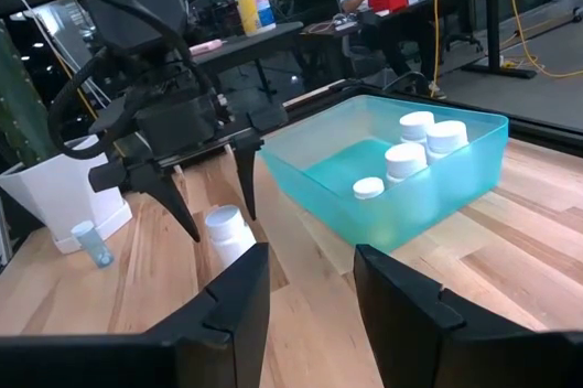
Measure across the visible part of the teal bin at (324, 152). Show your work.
Real size ≈ 27.1 cm
Opposite edges: (262, 156), (488, 190)
Size in pixels = sqrt((488 - 262)^2 + (190 - 156)^2) = 229 px
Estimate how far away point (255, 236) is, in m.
0.43
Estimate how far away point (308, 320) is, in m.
0.30
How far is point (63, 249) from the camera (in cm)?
55.0
